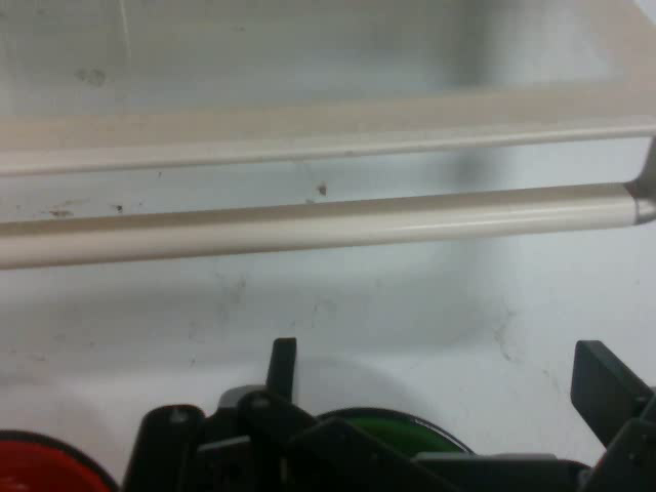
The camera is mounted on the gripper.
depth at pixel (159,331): 15 inches.
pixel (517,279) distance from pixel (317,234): 7 inches.
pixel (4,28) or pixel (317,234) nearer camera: Pixel (317,234).
